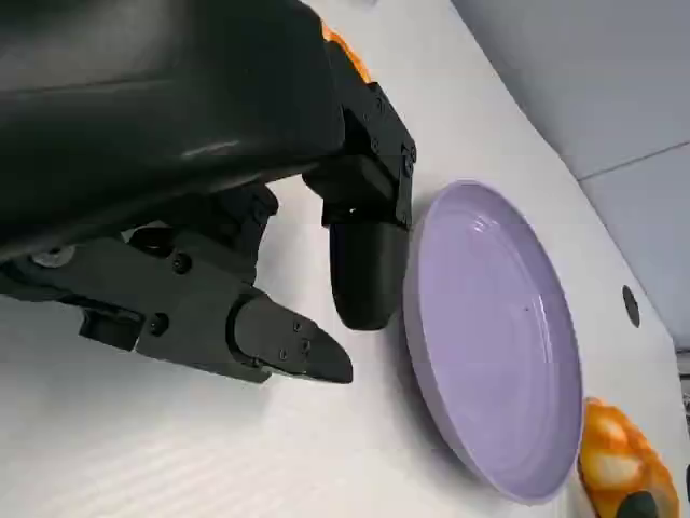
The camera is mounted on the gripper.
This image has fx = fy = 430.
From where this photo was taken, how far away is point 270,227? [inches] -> It's roughly 7.5 inches from the lens.
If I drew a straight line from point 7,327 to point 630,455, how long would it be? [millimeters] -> That's roughly 388 millimeters.
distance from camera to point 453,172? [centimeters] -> It's roughly 31.6 centimeters from the lens.
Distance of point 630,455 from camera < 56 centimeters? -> yes
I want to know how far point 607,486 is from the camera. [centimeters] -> I'd say 31.4 centimeters.
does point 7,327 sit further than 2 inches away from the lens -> yes
